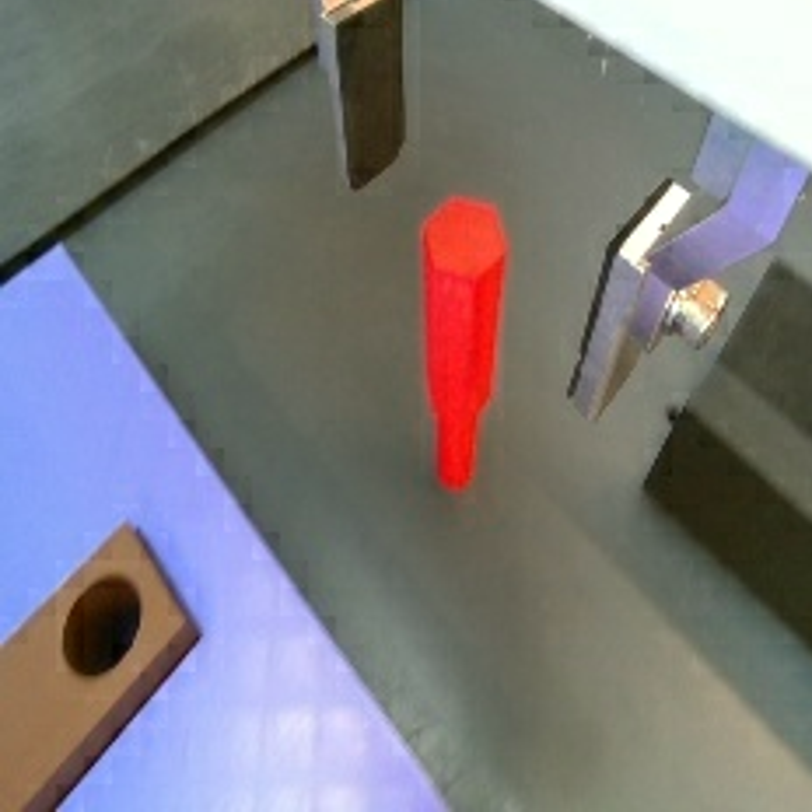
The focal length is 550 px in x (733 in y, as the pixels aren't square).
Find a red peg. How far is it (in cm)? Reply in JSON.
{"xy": [463, 243], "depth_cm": 14.1}
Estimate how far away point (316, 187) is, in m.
0.294
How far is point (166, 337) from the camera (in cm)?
25.2
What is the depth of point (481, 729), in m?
0.182
